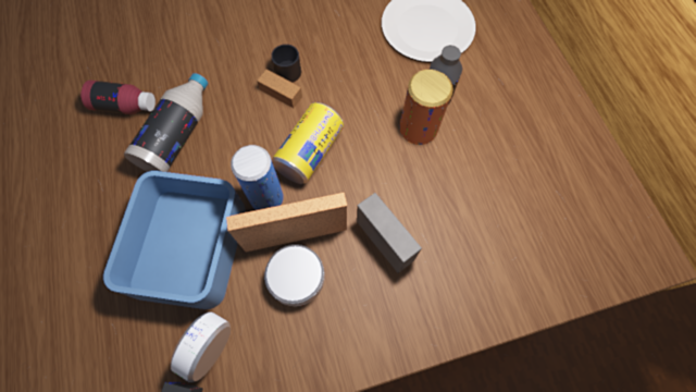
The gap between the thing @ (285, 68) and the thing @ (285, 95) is 0.007 meters.
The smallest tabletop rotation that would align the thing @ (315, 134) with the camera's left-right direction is 60 deg.
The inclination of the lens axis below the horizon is 68 deg.
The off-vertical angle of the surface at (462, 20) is 70 deg.
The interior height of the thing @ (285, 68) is 0.041 meters.
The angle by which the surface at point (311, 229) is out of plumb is 0 deg.
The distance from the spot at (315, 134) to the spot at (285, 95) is 0.117 meters.
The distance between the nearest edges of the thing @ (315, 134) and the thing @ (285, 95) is 0.038 meters.
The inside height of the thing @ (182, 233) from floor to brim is 0.063 meters.
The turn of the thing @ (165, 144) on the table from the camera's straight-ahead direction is 22 deg.
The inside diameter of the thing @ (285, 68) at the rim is 0.044 meters.
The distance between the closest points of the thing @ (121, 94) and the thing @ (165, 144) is 0.024 meters.
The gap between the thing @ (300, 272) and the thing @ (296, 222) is 0.014 meters.
